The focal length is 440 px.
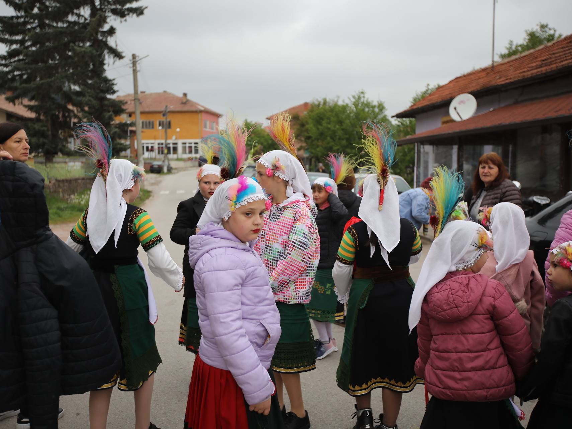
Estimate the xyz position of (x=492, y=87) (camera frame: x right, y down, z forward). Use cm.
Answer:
(722, -444, 1549)

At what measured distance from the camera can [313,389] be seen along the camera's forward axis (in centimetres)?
402

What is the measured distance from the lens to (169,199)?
21151 mm

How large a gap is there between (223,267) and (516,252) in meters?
2.13

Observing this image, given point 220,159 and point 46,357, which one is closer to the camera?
point 46,357

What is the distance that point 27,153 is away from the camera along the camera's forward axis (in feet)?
10.7

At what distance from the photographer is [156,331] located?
547 cm

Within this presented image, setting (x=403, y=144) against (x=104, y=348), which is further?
(x=403, y=144)

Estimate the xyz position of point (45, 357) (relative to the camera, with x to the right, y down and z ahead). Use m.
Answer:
(-1.15, 0.68, 2.04)

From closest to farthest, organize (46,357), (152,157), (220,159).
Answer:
(46,357) < (220,159) < (152,157)

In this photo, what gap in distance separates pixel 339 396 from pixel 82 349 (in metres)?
2.47

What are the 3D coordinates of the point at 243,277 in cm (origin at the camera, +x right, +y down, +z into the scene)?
(-22, 32, 222)

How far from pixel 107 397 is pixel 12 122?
2064 mm

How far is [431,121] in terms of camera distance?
21155mm

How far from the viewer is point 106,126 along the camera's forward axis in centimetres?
2520

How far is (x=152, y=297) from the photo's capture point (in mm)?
3278

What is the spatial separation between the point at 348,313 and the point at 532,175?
13.1 meters

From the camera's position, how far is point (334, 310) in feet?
15.4

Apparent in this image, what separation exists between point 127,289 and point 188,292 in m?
0.88

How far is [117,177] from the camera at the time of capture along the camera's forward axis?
3.05 meters

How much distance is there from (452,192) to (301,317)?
1.39m

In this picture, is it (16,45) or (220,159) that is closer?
(220,159)

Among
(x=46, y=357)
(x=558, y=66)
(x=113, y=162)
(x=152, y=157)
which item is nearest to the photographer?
(x=46, y=357)
